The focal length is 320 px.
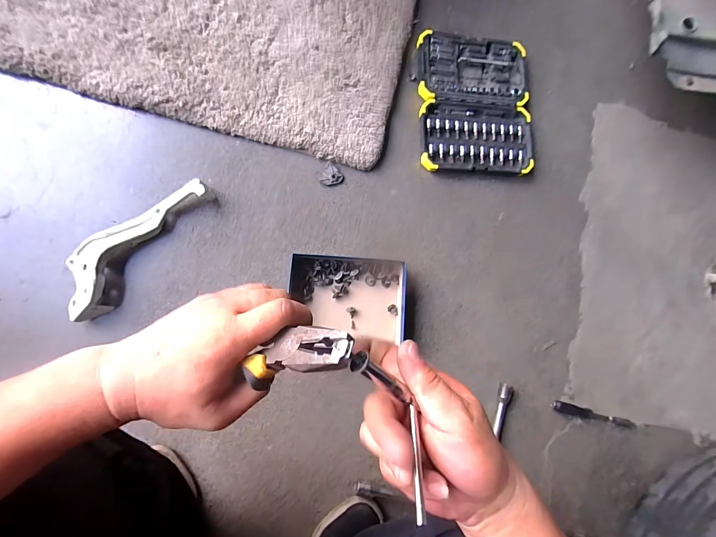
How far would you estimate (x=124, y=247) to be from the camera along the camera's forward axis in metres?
0.579

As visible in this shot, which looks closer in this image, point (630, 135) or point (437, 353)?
point (437, 353)

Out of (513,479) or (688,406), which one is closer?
(513,479)

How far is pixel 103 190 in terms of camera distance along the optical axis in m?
0.604

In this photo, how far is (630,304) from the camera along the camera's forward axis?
75.9 centimetres

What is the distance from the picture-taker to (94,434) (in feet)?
0.694

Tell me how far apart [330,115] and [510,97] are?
43.2cm

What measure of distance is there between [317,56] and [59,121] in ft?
1.670

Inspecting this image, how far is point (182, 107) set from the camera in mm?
624

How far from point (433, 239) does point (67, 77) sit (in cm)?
76.5

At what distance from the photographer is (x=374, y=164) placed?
682 millimetres

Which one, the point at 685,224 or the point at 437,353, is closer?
the point at 437,353

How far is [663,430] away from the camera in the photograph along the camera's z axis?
2.372ft

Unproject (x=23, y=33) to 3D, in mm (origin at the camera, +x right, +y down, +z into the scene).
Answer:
(-614, -431, 592)

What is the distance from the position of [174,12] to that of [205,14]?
2.24 inches

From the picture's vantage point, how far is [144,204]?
61.2cm

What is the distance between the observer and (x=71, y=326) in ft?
1.830

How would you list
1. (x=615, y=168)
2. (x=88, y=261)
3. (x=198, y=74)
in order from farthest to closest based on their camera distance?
(x=615, y=168) → (x=198, y=74) → (x=88, y=261)

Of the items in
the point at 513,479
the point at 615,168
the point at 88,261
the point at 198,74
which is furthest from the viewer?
the point at 615,168

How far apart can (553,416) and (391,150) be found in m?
0.664

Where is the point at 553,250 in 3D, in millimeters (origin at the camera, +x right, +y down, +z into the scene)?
(448, -41, 741)

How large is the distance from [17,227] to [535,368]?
103.5cm

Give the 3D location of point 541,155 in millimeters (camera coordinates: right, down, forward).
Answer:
(442, -272, 777)
